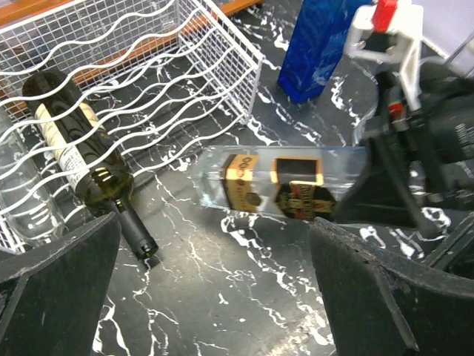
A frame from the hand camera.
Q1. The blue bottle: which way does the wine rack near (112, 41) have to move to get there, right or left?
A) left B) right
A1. B

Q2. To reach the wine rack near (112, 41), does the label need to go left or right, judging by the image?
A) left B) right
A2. A

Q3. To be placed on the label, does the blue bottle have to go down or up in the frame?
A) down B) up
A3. A

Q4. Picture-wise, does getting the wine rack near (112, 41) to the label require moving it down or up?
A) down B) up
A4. A

